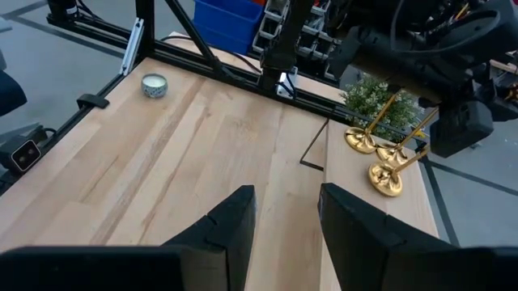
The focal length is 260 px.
| the short round whitish candle at <154, 81> measured width | 58 mm |
| the short round whitish candle at <154, 81> distance from lens | 648 mm |
| real distance the short round whitish candle at <154, 81> to the plant at <366, 96> | 516 mm |
